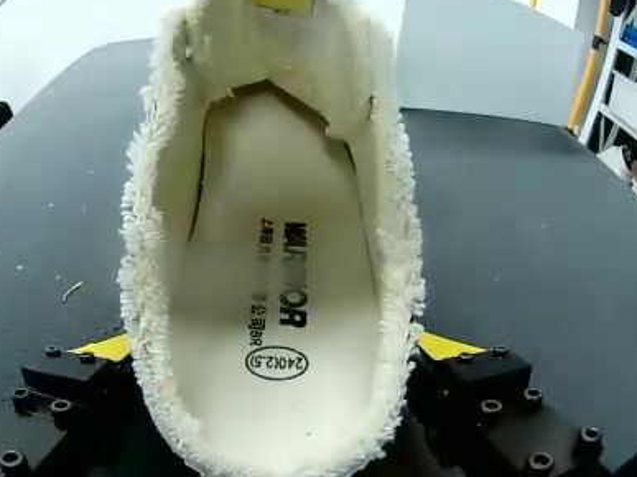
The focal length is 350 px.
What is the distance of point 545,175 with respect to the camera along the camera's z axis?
0.861 ft

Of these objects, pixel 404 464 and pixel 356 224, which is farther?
pixel 356 224

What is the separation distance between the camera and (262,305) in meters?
0.106

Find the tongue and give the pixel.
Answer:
(280, 43)

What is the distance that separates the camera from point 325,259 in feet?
0.398

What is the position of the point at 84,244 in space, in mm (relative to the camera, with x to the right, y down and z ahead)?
(-113, 5, 141)

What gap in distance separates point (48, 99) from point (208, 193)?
0.316m

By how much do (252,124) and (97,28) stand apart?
1.240 m

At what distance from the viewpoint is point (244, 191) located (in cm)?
13.2

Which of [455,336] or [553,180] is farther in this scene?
[553,180]

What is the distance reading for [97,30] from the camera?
870mm

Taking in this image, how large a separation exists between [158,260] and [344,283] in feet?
0.197

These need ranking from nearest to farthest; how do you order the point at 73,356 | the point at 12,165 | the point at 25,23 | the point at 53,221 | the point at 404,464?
the point at 73,356 → the point at 404,464 → the point at 53,221 → the point at 12,165 → the point at 25,23

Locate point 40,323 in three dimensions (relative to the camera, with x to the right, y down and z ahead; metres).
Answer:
(-0.112, 0.038, 0.106)

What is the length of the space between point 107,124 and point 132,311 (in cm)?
23.4

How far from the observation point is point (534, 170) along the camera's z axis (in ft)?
0.866

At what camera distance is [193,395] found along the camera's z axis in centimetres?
7.5

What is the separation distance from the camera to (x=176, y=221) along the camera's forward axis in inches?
4.10
